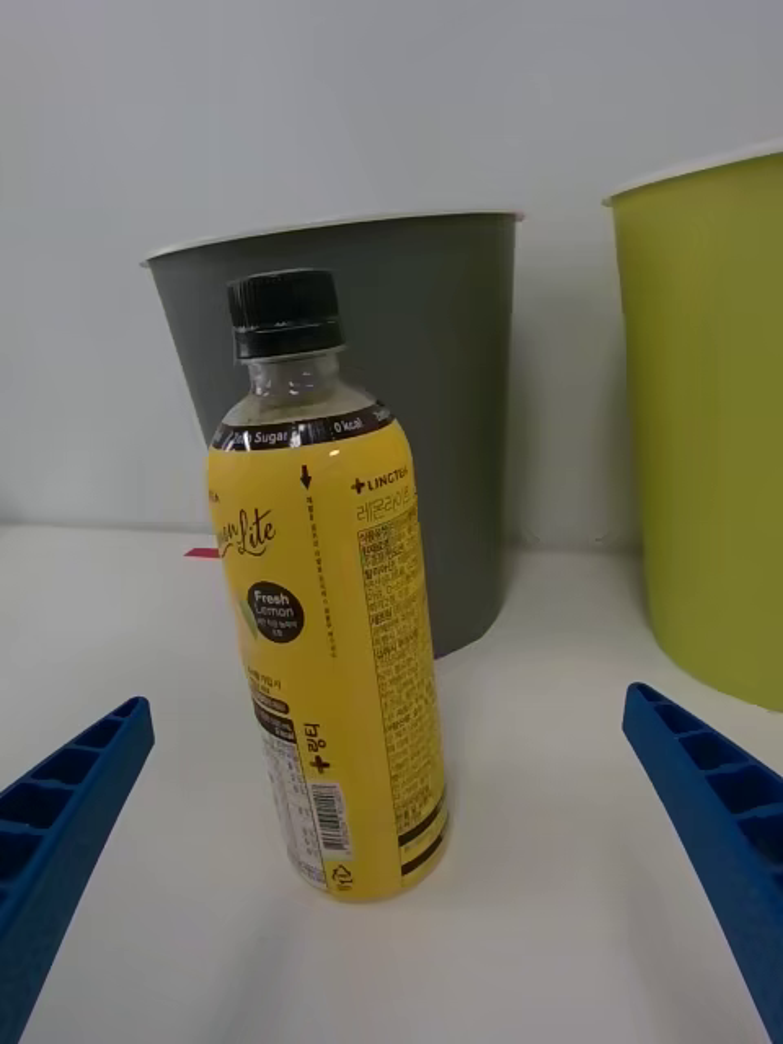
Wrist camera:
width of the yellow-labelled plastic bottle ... 5.9 centimeters
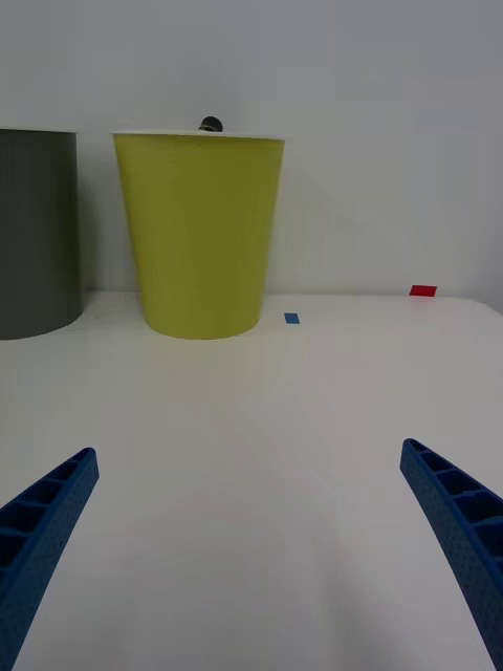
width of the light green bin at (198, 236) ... 17.2 centimeters
